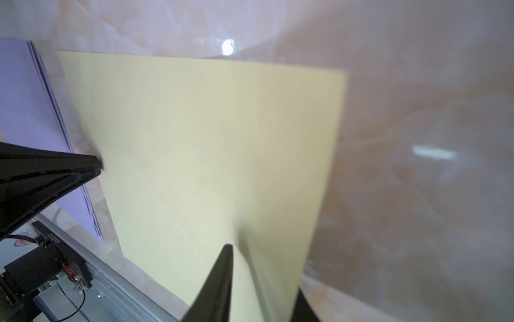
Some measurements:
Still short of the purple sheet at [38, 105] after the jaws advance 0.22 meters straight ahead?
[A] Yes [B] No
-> B
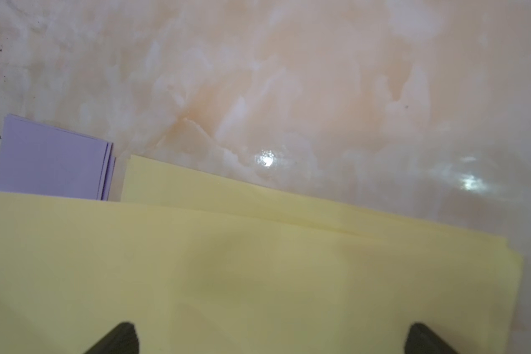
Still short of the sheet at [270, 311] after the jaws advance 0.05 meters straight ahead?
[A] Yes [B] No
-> B
